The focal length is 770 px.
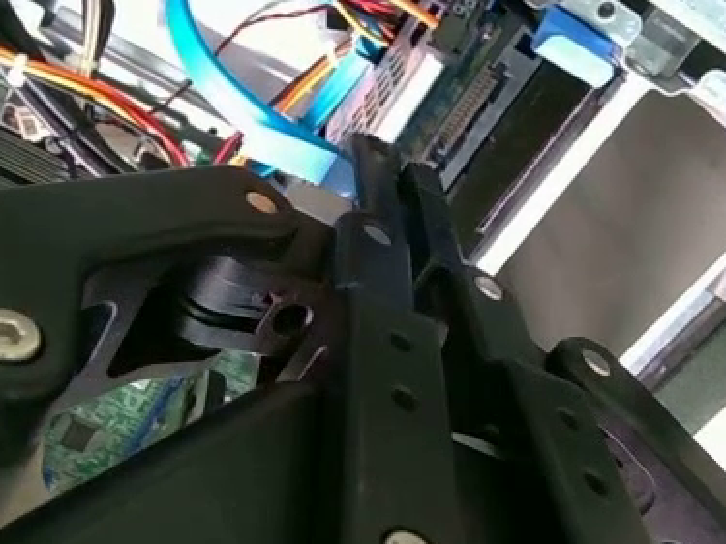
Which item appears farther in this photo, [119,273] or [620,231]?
[620,231]

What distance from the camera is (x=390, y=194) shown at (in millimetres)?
141

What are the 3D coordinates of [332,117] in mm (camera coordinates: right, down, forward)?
(-10, -52, 253)

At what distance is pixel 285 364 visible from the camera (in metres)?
0.11

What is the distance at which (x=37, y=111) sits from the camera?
240 mm

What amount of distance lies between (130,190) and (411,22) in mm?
130

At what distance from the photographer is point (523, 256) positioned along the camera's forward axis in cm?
31.1

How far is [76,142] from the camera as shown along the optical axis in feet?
0.82

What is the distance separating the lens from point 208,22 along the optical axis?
30.6 centimetres

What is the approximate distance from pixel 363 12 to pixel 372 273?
4.12 inches

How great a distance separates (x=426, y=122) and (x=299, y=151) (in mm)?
37

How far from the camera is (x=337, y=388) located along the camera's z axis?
8.5 centimetres

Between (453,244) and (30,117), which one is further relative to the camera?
(30,117)

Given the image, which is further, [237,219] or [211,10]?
[211,10]

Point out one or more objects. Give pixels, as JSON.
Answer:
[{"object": "light blue flat data cable", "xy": [186, 33]}]

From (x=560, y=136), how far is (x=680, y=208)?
0.07m

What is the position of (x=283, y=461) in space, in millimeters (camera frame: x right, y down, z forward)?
(-8, 19, 79)

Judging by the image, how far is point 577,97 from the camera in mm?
170
